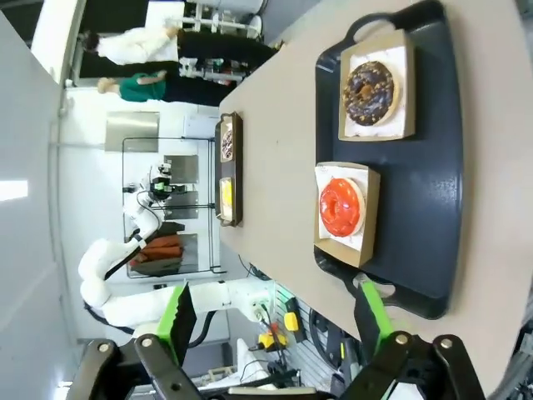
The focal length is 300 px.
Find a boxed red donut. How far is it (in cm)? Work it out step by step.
Location: (346, 185)
Edges: (342, 260), (348, 162)
Apparent size = sqrt((348 - 342)^2 + (260 - 162)^2) = 98 px
Physical size ≈ 14.9 cm
Distance from the camera = focal length * physical size / apparent size = 300 * 14.9 / 98 = 45.6 cm
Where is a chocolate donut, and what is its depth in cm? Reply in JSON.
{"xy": [369, 89], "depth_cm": 37.6}
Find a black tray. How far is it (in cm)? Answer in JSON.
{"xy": [419, 167], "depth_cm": 34.7}
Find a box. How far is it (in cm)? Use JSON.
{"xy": [391, 49], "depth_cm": 33.9}
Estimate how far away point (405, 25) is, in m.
0.33
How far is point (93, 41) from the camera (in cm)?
201.4
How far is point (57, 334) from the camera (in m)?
3.03
